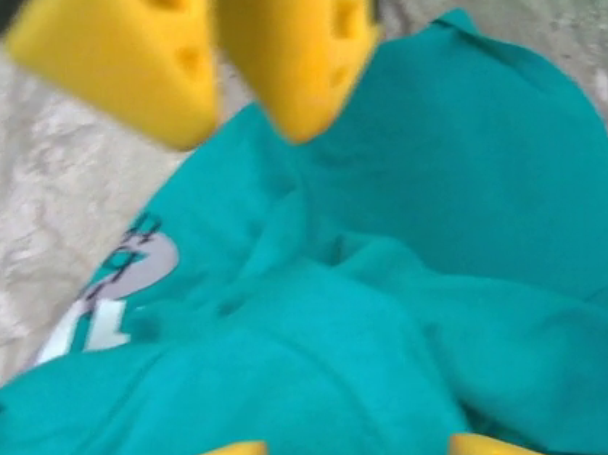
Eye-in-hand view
**camera to the lettering at column 121, row 286 distance pls
A rough figure will do.**
It's about 0.26 m away.

**How long would a straight line from the lettering at column 121, row 286 to the spot at pixel column 541, row 267 be? A rough figure will do.**
Somewhere around 0.21 m.

**How far is the spot at pixel column 126, row 229 from me, looking through this camera? A rough figure will do.**
0.28 m or so.

**Along the viewing direction, how far away is the spot at pixel column 58, row 102? A rough figure will do.**
About 0.33 m.

**what is distance of the spot at pixel column 541, row 267 to the camera
A rough figure will do.**
It's about 0.30 m away.

**What's the range from the camera to the spot at pixel column 386, row 73? A rough figure will do.**
About 0.36 m.

**How much farther into the scene does the spot at pixel column 491, row 181 lie than the spot at pixel column 186, row 249? A rough figure will do.**
by 0.04 m

